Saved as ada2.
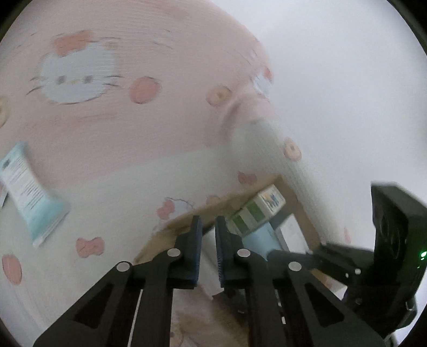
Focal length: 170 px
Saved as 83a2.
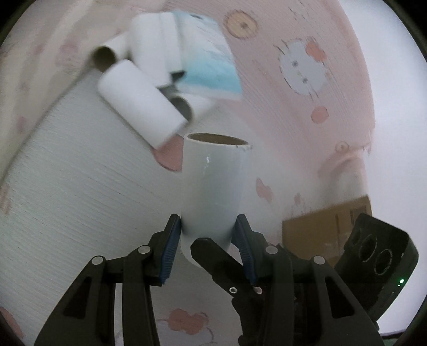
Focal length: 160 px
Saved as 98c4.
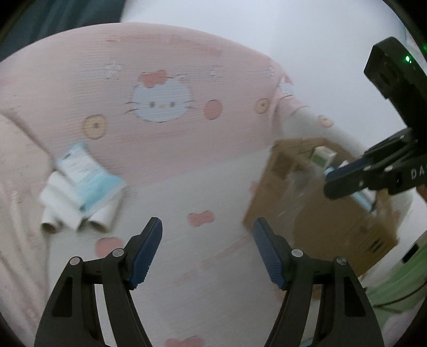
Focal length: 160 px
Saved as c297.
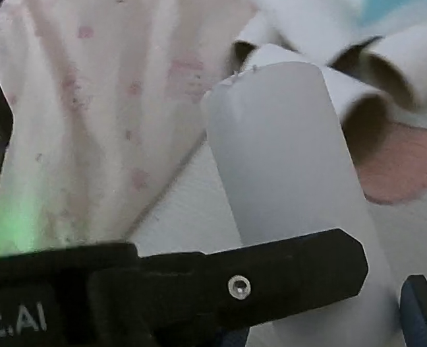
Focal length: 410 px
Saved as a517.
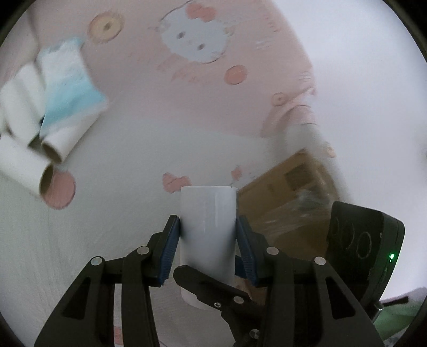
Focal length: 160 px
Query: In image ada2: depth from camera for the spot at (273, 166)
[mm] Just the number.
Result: 386
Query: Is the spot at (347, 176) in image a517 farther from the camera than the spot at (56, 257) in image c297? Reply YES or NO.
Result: YES
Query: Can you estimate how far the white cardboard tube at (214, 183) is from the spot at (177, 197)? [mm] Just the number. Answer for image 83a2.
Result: 94
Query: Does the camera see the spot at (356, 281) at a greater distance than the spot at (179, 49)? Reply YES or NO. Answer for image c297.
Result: NO
